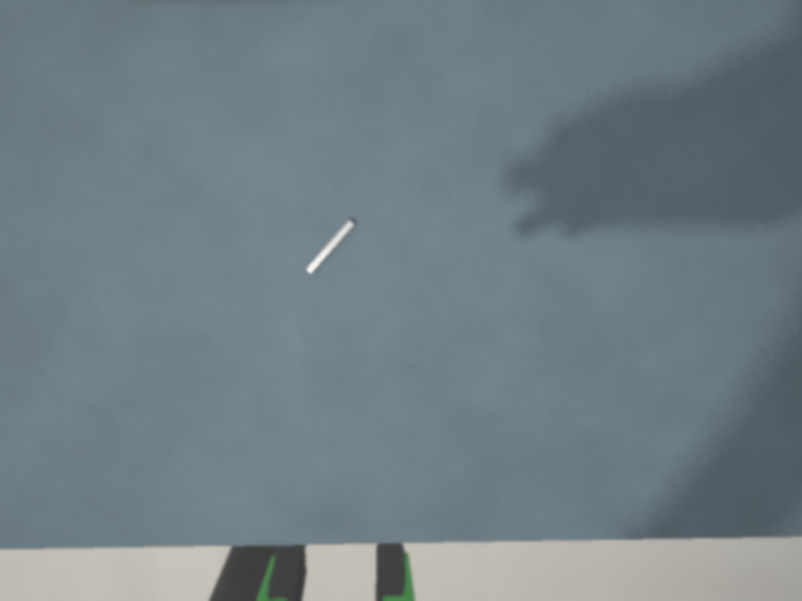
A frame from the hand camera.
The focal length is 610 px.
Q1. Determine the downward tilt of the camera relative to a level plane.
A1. ~75 deg

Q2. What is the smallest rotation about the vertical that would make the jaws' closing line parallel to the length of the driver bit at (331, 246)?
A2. ~48 deg

